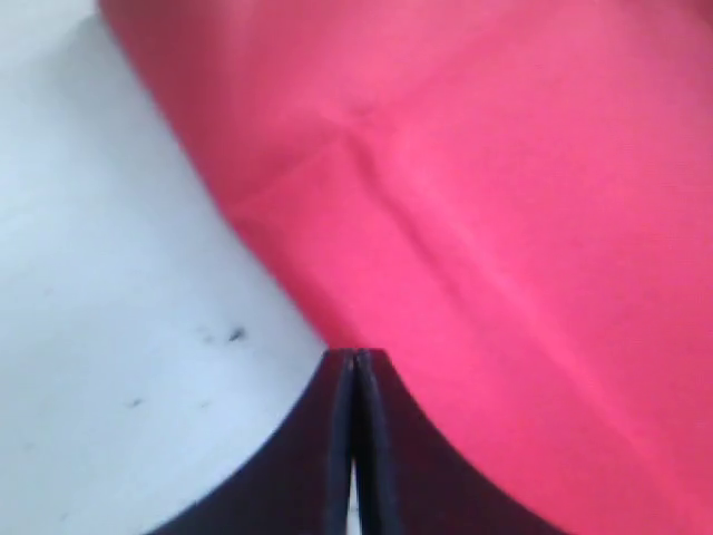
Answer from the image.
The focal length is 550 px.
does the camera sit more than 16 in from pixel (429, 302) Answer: No
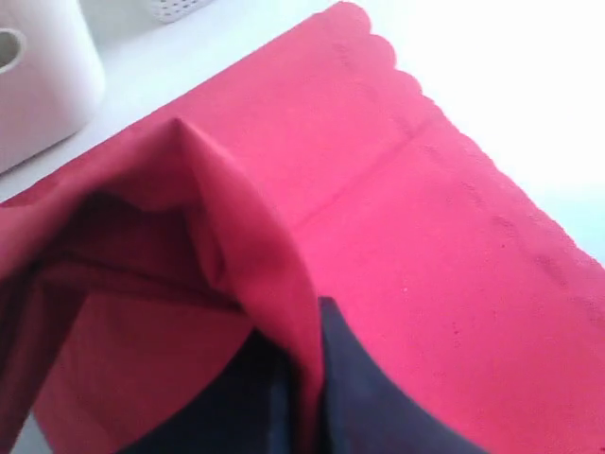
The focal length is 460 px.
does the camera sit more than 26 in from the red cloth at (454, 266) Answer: No
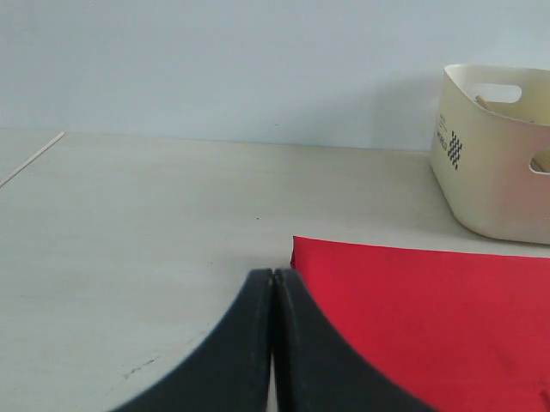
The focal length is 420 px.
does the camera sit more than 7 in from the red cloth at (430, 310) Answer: Yes
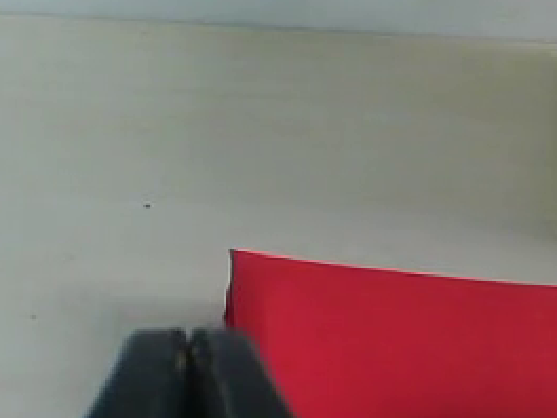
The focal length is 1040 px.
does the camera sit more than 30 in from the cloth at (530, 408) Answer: No
